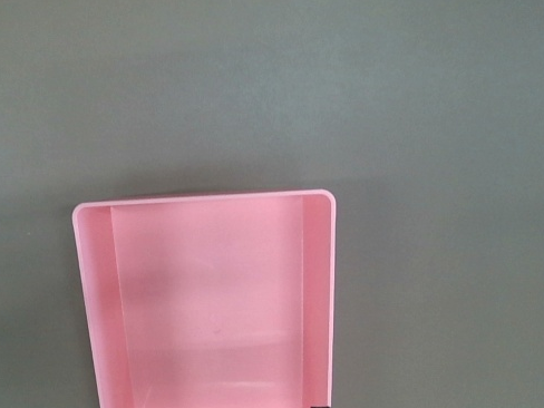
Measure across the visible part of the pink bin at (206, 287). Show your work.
Real size ≈ 24.4 cm
Opposite edges: (92, 346), (331, 334)
Size in pixels = √((331 - 92)² + (346 - 334)²) = 239 px
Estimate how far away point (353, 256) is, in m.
0.50
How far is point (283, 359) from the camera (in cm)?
54.0
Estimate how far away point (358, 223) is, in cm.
49.0
